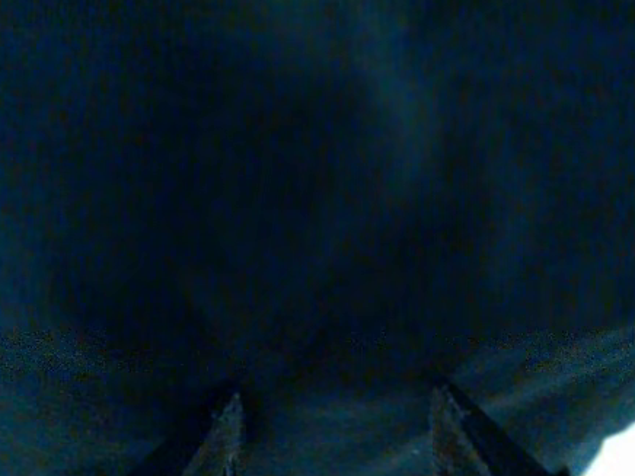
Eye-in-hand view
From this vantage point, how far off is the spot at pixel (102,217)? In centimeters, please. ~9.5 centimeters.
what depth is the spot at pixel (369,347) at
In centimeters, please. ~11.4 centimeters.
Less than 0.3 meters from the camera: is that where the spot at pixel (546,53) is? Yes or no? Yes.
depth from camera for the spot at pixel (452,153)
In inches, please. ~4.5 inches.
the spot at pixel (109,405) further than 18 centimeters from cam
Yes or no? No.
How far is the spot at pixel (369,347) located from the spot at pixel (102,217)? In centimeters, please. ~6.5 centimeters.
